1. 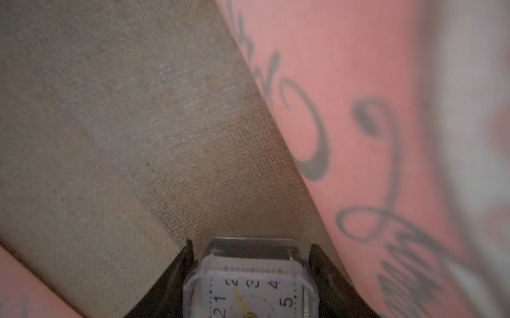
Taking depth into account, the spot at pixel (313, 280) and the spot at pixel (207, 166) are 6.5 cm apart.
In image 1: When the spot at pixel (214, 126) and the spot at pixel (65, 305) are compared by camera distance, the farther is the spot at pixel (65, 305).
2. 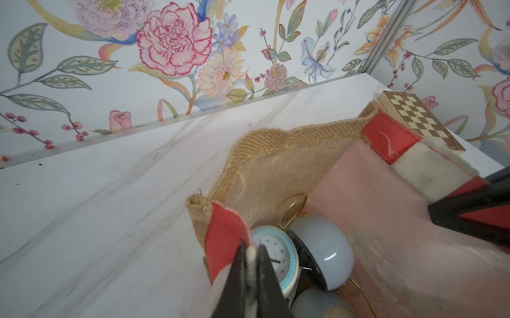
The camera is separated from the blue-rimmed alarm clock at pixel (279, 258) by 22.0 cm.
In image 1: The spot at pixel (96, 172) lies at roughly 8.8 cm from the camera.
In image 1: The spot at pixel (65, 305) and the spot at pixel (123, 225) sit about 7.6 cm from each other.
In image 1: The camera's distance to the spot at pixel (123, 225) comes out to 9.8 cm.
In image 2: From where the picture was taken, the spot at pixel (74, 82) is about 32.6 cm away.
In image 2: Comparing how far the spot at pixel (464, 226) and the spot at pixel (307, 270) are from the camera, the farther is the spot at pixel (307, 270).
